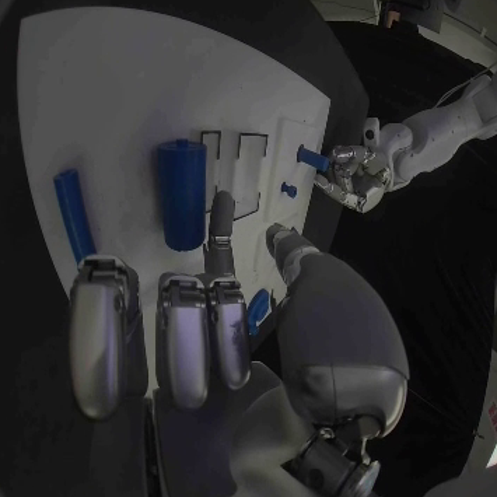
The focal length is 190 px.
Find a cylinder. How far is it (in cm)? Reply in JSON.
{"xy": [181, 174], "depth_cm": 10.6}
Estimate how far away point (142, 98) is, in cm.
8.9
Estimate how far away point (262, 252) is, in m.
0.275
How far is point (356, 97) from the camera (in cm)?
36.3
